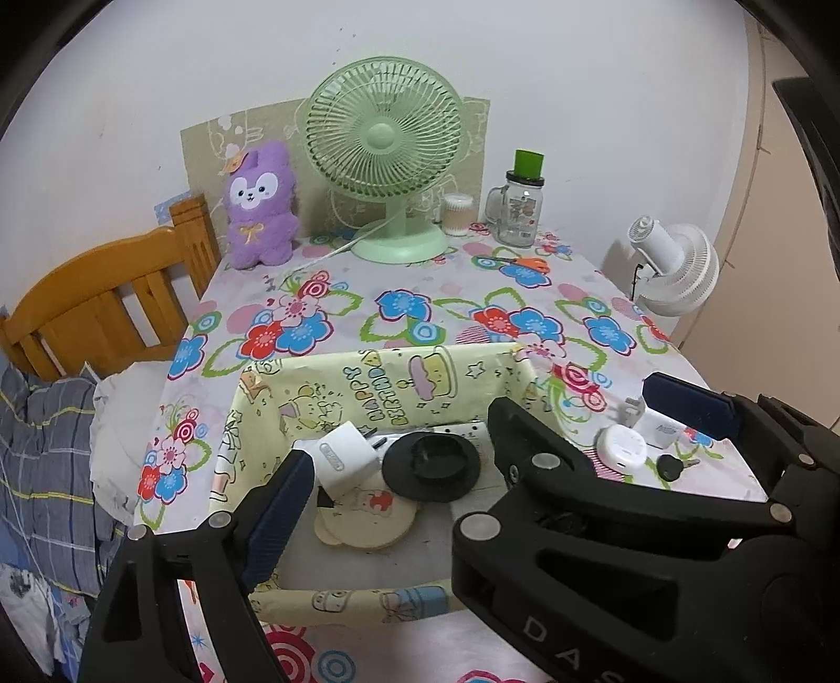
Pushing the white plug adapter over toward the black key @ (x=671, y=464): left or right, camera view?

right

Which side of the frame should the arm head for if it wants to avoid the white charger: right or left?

left

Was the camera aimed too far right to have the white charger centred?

no

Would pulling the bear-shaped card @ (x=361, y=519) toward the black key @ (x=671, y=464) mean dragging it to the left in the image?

no

